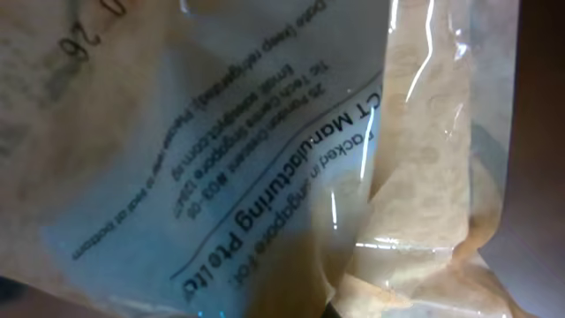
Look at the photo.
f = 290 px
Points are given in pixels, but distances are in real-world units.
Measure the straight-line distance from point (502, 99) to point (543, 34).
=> 0.059 m.
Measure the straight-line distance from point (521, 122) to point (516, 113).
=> 0.008 m.
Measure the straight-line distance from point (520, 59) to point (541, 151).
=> 0.078 m.
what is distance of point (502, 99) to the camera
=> 0.239 m.
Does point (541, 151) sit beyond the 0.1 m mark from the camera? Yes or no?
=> Yes.
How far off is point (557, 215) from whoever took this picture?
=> 0.229 m.
